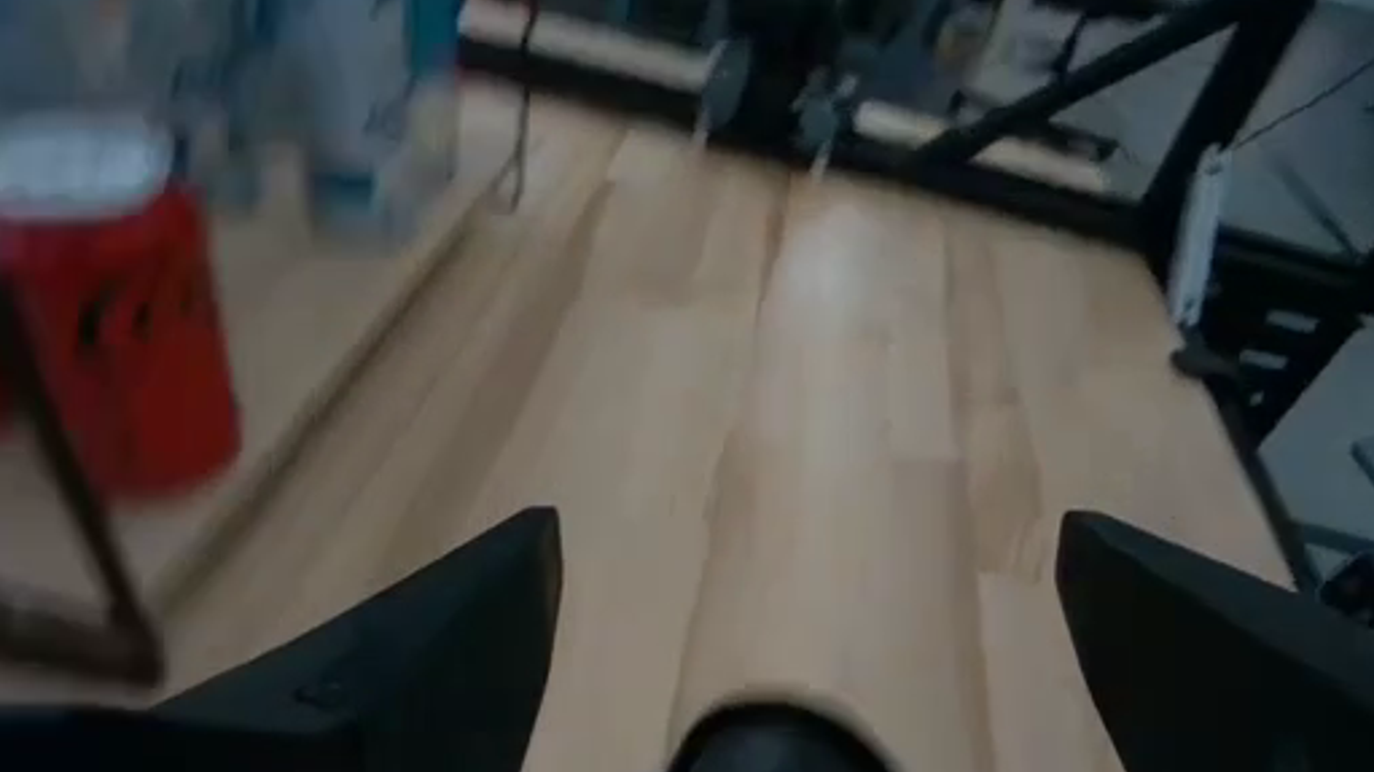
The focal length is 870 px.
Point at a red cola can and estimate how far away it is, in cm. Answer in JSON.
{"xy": [90, 227], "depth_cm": 24.9}
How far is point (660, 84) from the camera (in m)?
0.816
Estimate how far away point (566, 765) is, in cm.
32.8
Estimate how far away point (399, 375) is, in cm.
46.5
